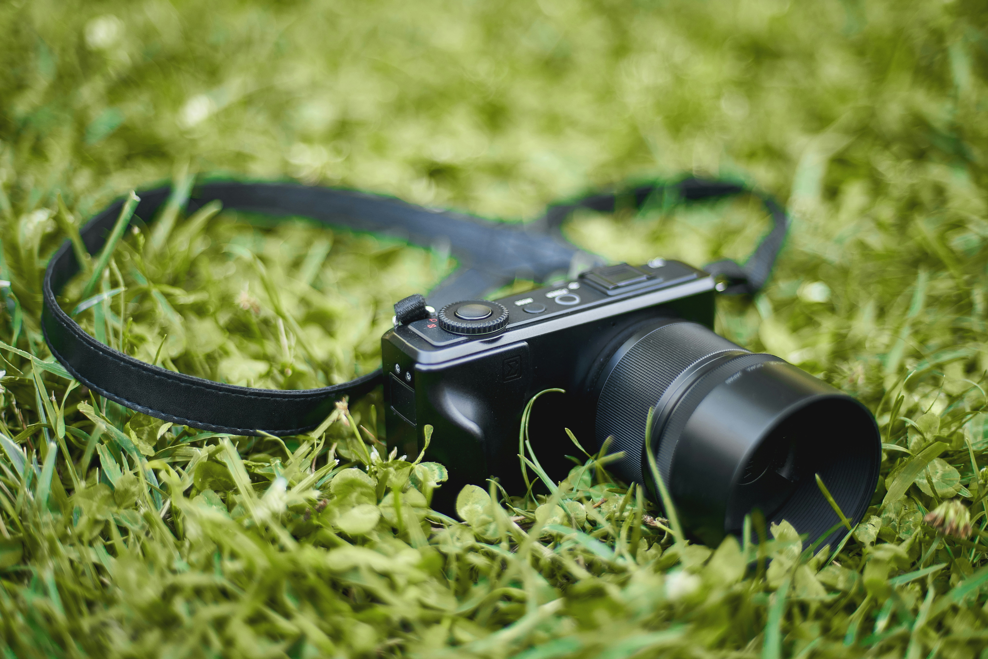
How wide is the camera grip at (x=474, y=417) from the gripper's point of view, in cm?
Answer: 2.8 cm
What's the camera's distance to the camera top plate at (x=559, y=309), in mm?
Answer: 269 mm
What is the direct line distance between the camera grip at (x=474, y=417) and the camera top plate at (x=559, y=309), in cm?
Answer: 4.3 cm
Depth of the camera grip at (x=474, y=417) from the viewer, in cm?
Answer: 25.4 cm
